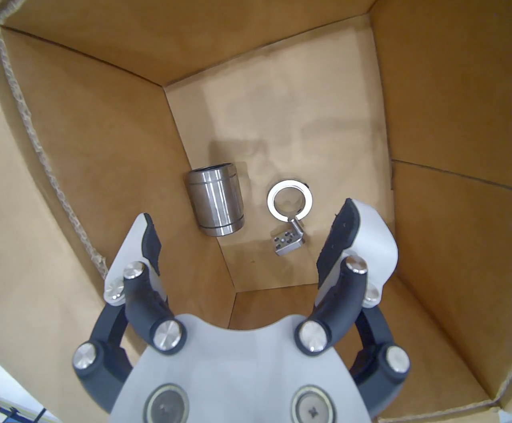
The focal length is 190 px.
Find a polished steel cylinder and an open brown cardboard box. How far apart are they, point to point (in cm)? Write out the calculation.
Polished steel cylinder: at (215, 202), depth ≈ 18.8 cm
Open brown cardboard box: at (280, 52), depth ≈ 18.2 cm
Offset across the image ≈ 16.1 cm
Depth offset = 18.8 - 18.2 = 0.6 cm
Distance = √(offset across the image² + depth offset²) = √(16.1² + 0.6²) = 16.1 cm
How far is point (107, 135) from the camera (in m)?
0.126
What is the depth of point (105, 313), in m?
0.076
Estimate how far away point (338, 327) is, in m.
0.057
